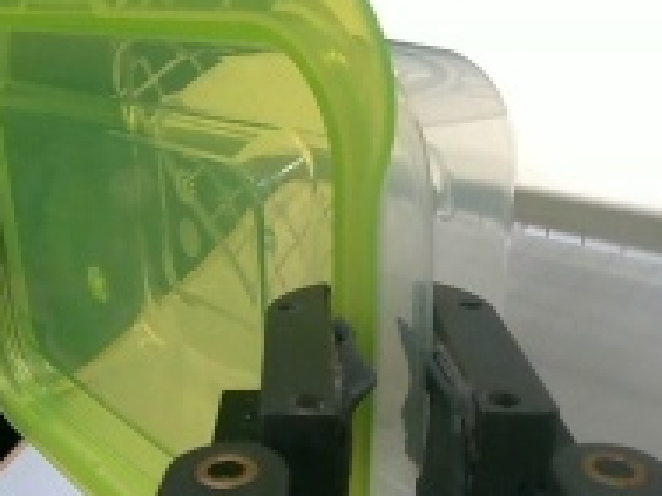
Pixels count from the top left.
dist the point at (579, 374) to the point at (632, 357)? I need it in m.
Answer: 0.027 m
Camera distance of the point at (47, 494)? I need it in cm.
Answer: 50.0 cm
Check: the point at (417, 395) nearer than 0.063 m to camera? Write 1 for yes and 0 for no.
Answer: 0
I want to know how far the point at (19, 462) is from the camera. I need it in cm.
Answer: 53.7 cm
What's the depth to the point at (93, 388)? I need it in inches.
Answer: 8.4 in
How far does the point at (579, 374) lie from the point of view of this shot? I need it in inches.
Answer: 15.3 in
